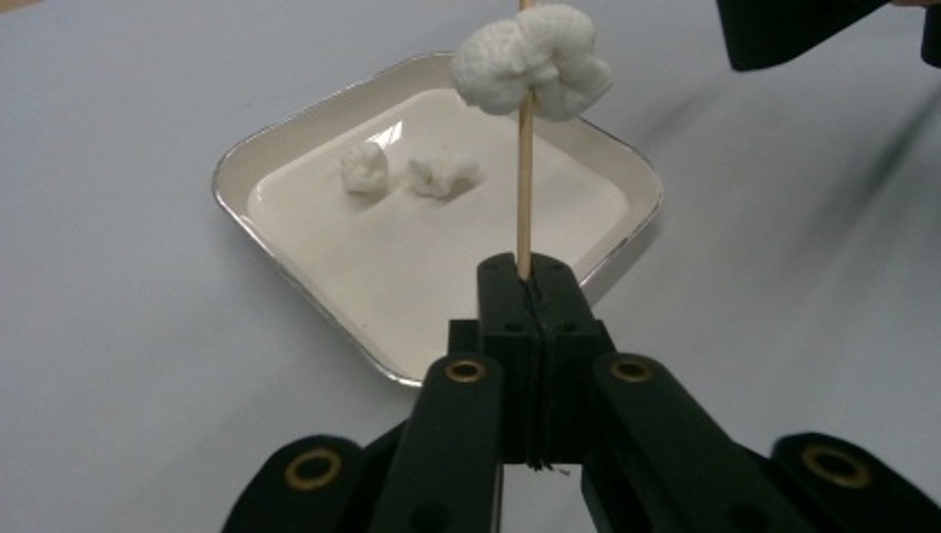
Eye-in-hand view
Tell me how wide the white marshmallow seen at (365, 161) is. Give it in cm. 1.9 cm
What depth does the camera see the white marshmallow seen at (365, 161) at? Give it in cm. 20.3 cm
